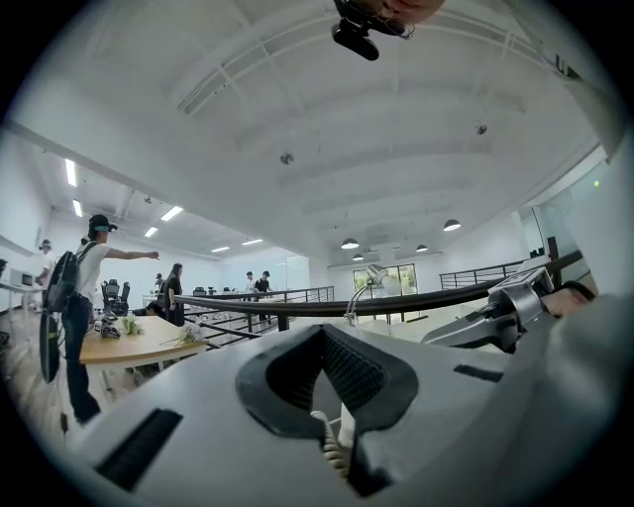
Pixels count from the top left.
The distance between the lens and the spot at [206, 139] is 6 feet.
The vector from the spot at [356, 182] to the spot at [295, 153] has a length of 6 feet.
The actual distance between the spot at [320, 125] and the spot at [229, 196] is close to 7 feet.
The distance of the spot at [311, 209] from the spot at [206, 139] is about 11 feet.
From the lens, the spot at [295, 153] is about 9 feet away.
